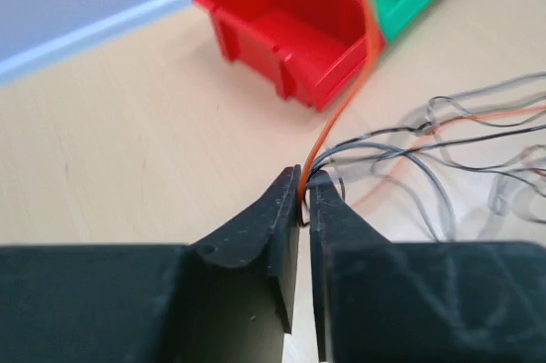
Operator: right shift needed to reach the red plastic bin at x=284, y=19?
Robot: No
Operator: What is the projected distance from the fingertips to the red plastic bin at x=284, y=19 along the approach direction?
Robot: Roughly 346 millimetres
